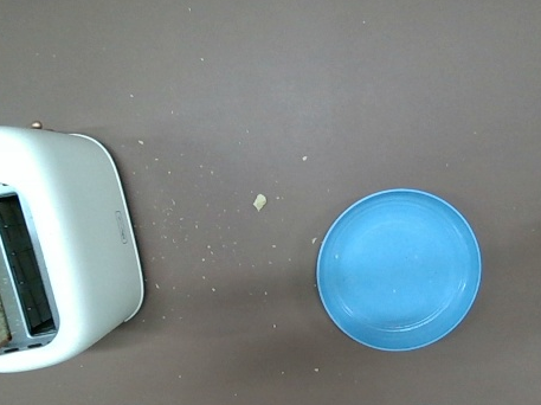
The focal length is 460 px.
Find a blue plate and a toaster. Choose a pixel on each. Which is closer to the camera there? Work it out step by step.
Blue plate: pixel (398, 270), depth ≈ 56.7 cm
Toaster: pixel (40, 190), depth ≈ 39.4 cm
Compare the depths: 39.4 < 56.7
Closer: toaster
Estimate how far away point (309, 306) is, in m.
0.578
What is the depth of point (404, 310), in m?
0.575
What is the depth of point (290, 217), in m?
0.562
